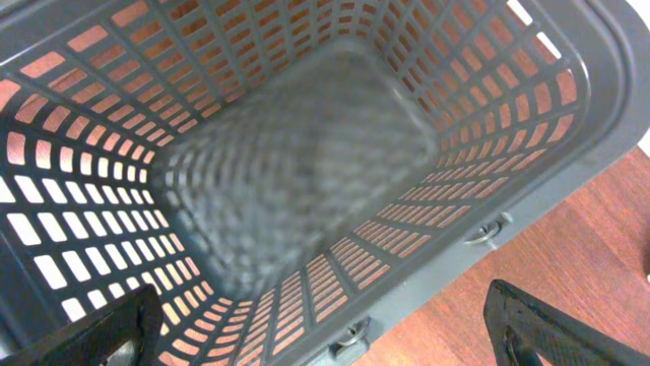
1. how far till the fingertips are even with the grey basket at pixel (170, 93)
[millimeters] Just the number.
288
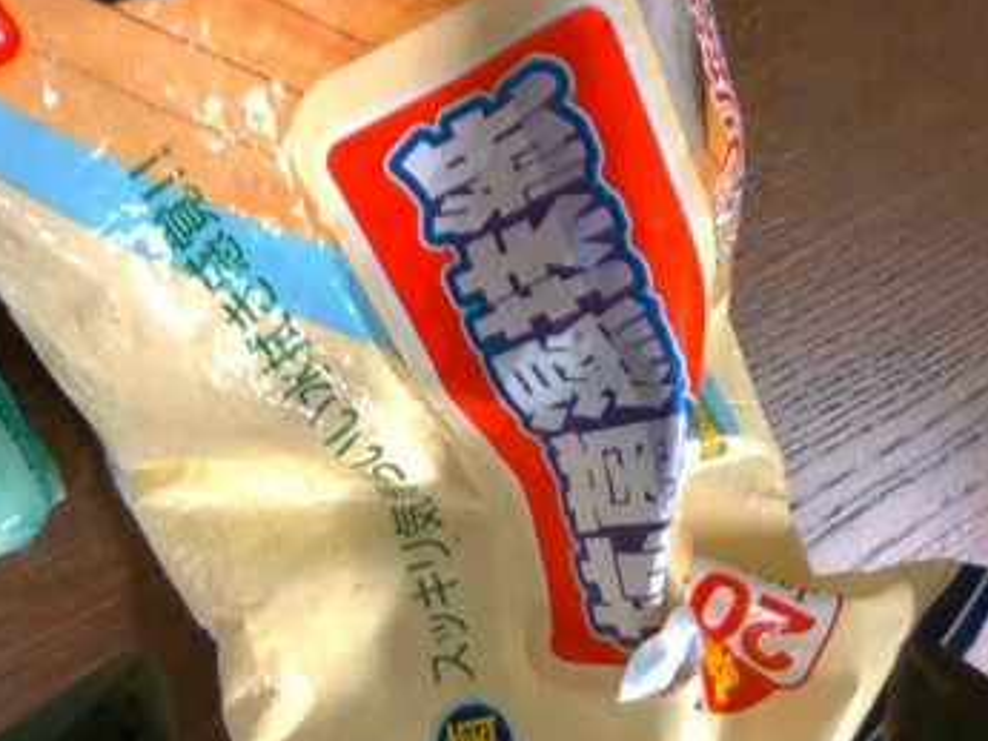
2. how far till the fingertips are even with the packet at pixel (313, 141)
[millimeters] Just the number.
47
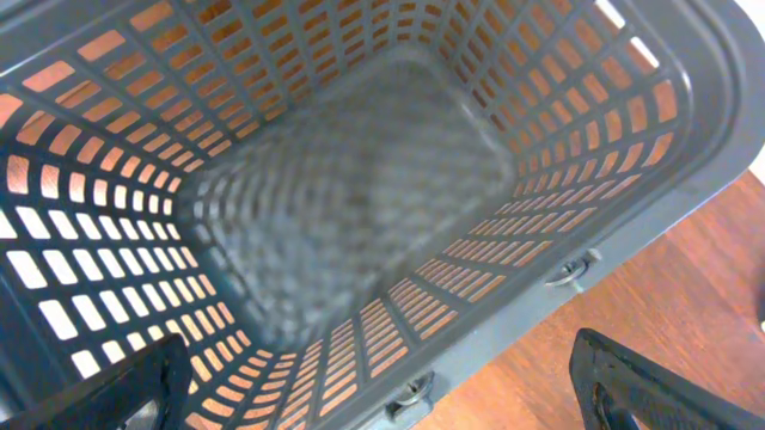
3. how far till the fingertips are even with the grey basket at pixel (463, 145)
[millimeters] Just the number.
383
